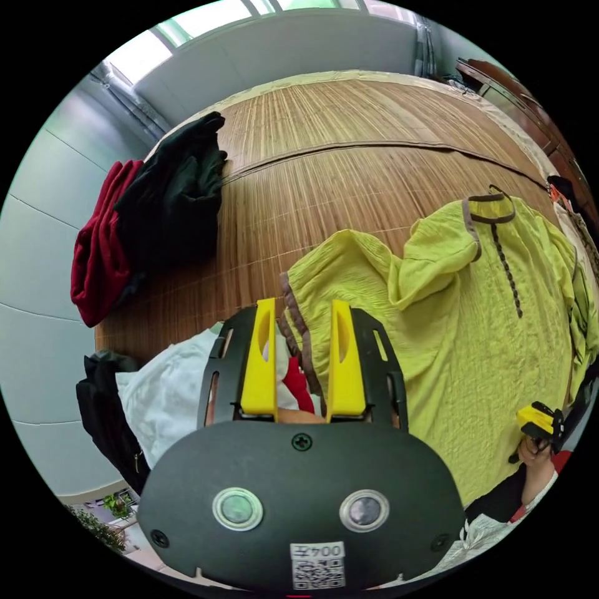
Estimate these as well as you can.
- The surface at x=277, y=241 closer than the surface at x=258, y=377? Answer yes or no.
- no
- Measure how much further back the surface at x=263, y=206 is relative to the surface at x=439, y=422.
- 12.5 cm
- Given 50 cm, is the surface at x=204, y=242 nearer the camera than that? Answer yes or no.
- yes
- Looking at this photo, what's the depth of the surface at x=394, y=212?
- 26.9 cm
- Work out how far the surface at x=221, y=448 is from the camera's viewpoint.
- 4.2 cm
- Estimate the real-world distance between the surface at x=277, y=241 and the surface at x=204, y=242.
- 14.0 cm
